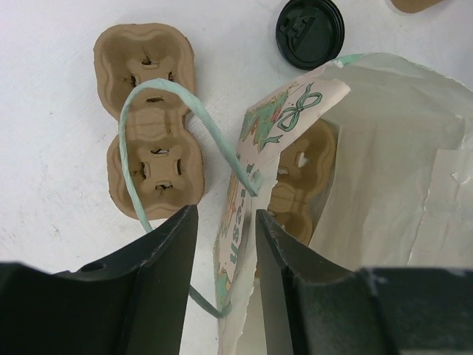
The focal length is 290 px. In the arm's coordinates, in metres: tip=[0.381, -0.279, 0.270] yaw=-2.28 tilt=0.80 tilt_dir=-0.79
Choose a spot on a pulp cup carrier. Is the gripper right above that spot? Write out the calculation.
Pulp cup carrier: pixel (303, 185)
Going straight down, the gripper lands at: (218, 176)
Error right in the picture ≈ 0.109 m
Error up in the picture ≈ -0.009 m
Picture right, in the arm's axes = (cos(yaw), sin(yaw)) = (cos(-2.28), sin(-2.28)) = (-0.651, -0.759)
Picture up, in the arm's axes = (-sin(yaw), cos(yaw)) = (0.759, -0.651)
Move = error right × picture right + error up × picture up = 0.109 × (-0.651, -0.759) + (-0.009) × (0.759, -0.651) = (-0.078, -0.077) m
New position = tip + move = (0.381, -0.279) + (-0.078, -0.077) = (0.303, -0.356) m
Distance to move = √((-0.078)² + (-0.077)²) = 0.110 m
Lined up (within 0.02 m)? 0.110 ≥ 0.02, so no
